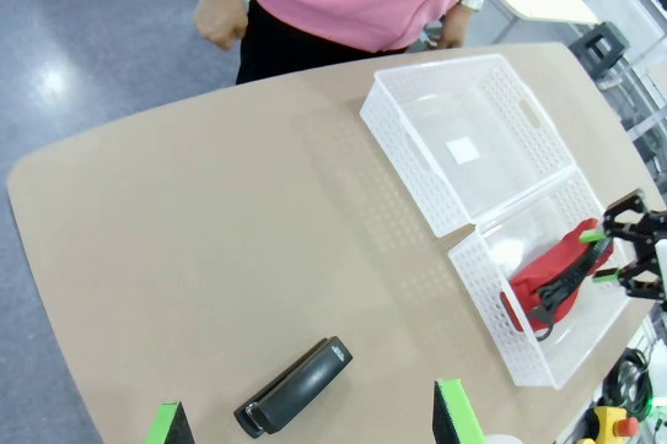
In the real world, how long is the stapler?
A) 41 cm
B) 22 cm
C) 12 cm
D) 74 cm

C) 12 cm

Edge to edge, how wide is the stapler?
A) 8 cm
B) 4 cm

B) 4 cm

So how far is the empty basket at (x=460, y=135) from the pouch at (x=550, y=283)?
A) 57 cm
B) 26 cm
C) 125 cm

B) 26 cm

